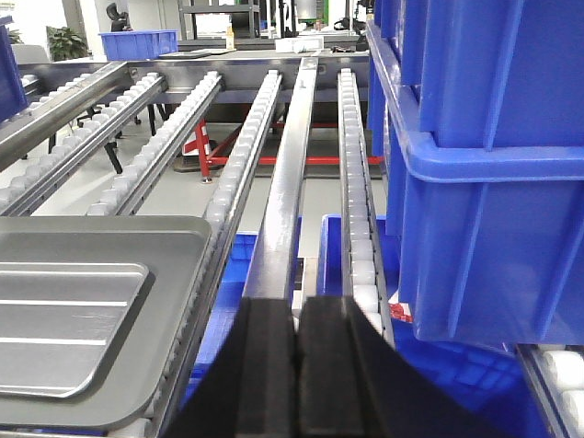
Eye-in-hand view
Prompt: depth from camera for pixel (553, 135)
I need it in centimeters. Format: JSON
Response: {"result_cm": 27.5}

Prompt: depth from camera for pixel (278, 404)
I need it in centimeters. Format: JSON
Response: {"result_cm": 7.7}

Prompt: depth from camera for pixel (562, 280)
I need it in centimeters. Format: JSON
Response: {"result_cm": 32.2}

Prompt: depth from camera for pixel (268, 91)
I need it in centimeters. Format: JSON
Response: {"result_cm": 99.2}

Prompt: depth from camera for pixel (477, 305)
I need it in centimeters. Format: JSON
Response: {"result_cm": 34.6}

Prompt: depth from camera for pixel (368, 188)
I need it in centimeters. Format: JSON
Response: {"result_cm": 63.4}

